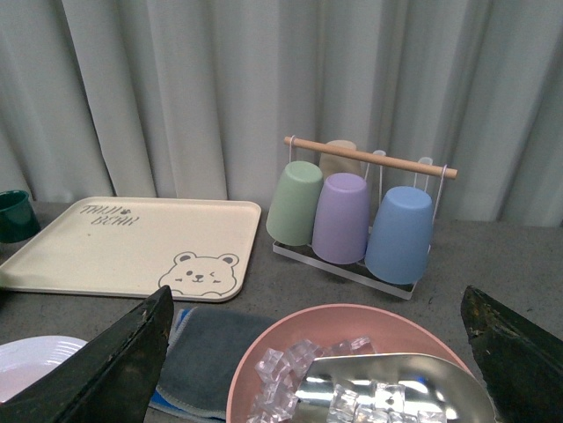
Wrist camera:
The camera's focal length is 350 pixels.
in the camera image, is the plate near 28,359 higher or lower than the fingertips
lower
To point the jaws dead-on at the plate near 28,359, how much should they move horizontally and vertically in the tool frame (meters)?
left 0.289, down 0.260
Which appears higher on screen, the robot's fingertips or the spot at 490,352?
the robot's fingertips
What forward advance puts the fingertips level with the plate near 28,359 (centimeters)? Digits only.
17.6
